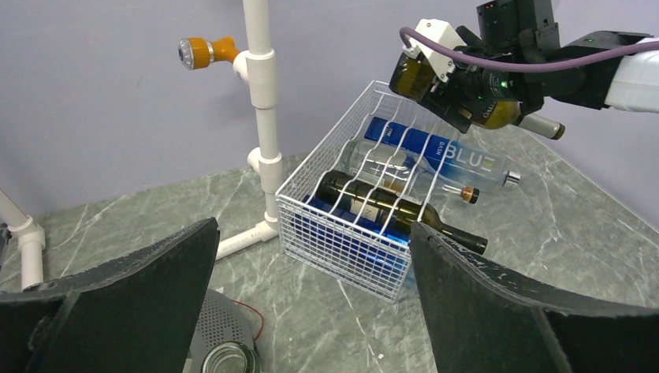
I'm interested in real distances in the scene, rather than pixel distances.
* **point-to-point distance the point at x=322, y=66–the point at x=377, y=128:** 164 mm
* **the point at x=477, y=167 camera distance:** 650 mm
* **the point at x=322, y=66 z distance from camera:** 650 mm
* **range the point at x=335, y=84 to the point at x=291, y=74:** 97 mm
